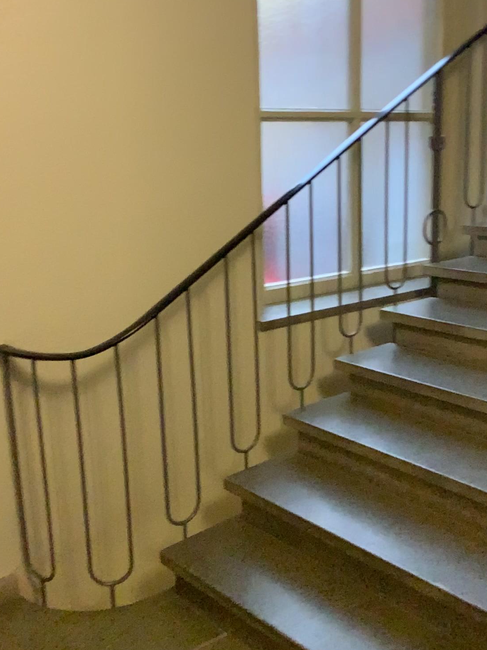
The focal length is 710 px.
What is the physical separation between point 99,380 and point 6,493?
0.50 meters

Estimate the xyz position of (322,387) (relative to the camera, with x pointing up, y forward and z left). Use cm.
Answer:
(-29, 333, -37)

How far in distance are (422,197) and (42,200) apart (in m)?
1.80

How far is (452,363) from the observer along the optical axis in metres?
2.91

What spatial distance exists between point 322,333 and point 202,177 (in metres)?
0.98

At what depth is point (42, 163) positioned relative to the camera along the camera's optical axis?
7.88 feet

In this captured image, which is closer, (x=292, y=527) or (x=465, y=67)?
(x=292, y=527)

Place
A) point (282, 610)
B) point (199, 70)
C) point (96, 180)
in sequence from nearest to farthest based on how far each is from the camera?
point (282, 610) → point (96, 180) → point (199, 70)

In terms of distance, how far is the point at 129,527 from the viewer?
261 cm

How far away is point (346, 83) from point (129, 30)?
1300mm

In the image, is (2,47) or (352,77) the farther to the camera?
(352,77)

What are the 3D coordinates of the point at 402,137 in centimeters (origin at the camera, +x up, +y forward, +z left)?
(85, 313, -72)

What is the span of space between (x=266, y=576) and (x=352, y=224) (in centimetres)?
163

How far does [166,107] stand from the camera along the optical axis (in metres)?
2.64

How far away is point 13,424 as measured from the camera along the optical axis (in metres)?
2.48

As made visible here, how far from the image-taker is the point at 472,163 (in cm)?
394

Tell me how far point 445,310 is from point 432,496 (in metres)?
1.05

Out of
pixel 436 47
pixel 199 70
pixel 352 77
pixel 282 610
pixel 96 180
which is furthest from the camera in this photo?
pixel 436 47

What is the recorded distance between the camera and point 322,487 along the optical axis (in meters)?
2.60

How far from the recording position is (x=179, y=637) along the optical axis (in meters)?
2.32

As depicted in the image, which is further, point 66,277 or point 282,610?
point 66,277

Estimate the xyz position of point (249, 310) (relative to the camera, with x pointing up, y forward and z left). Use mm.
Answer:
(63, 3059, -26)

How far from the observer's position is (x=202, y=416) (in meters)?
2.97
